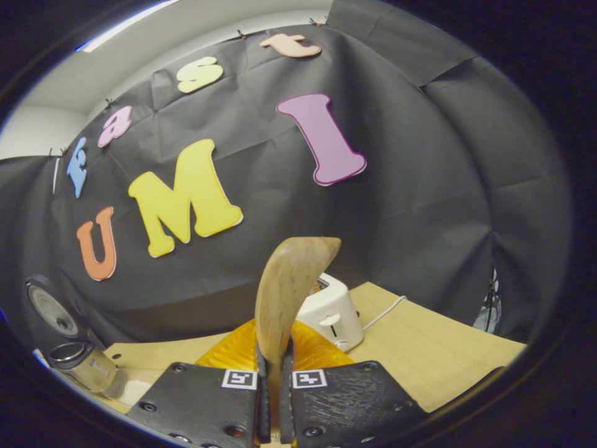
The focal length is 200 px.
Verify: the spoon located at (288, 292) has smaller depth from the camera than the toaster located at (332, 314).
yes

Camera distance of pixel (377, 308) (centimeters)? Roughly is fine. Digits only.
47

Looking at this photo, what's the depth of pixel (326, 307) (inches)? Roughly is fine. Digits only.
12

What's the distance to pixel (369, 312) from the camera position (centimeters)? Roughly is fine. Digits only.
46

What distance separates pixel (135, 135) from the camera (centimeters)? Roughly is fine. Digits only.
54

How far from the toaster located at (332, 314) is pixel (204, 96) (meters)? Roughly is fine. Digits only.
0.84

